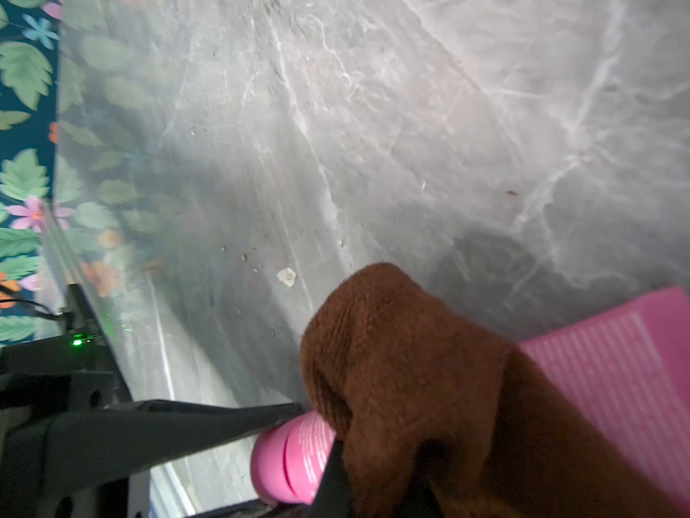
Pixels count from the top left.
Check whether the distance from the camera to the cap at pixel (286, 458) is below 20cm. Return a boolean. true
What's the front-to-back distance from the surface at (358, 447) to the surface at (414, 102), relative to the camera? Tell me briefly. Roughly 2.4cm.
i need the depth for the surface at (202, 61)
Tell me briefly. Its depth is about 16.1cm.
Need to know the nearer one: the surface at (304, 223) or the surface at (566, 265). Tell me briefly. The surface at (566, 265) is nearer the lens.
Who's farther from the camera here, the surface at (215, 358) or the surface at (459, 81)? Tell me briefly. The surface at (215, 358), I'd say.
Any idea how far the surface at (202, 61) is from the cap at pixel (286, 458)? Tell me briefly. I'd say 18.8cm.
